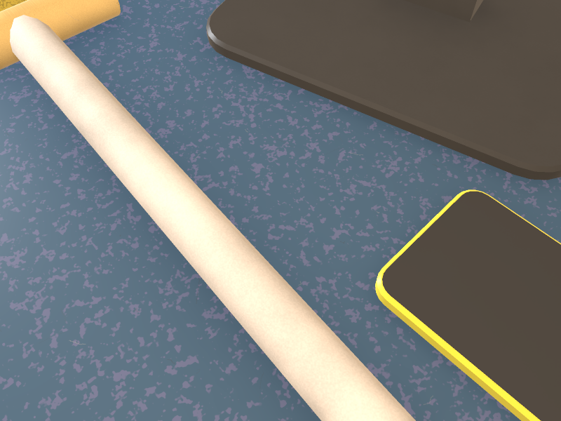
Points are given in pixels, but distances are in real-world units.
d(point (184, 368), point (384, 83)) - 17.8 cm
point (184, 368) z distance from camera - 21.7 cm
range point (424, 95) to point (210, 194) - 12.4 cm
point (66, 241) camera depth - 25.0 cm
